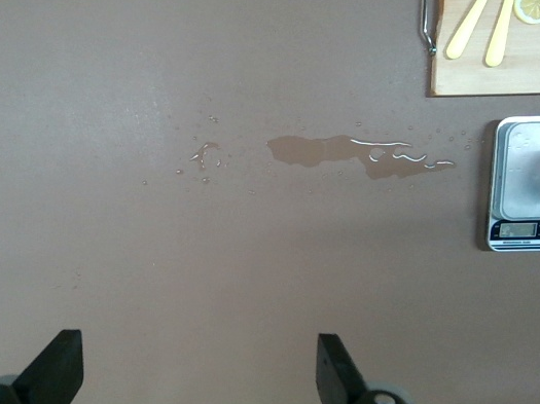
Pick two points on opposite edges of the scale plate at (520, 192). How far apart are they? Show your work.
Actual span ≈ 20.2 cm
Opposite edges: (518, 117), (518, 250)
Span in the image = 250 - 117 = 133 px
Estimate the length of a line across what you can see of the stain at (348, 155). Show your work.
Actual span ≈ 28.6 cm
Opposite edges: (268, 146), (452, 168)
Span in the image = √((452 - 268)² + (168 - 146)²) = 185 px
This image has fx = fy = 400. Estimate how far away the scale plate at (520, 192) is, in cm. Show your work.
Depth = focal length × actual span / span in the image = 400 × 20.2 / 133 = 60.8 cm
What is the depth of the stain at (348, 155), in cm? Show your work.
Depth = focal length × actual span / span in the image = 400 × 28.6 / 185 = 61.8 cm
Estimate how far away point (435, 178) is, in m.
0.61
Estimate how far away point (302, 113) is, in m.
0.60
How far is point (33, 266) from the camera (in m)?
0.66
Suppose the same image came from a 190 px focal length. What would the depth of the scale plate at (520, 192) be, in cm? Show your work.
Depth = focal length × actual span / span in the image = 190 × 20.2 / 133 = 28.9 cm
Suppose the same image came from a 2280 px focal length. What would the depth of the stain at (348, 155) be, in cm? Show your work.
Depth = focal length × actual span / span in the image = 2280 × 28.6 / 185 = 352.5 cm
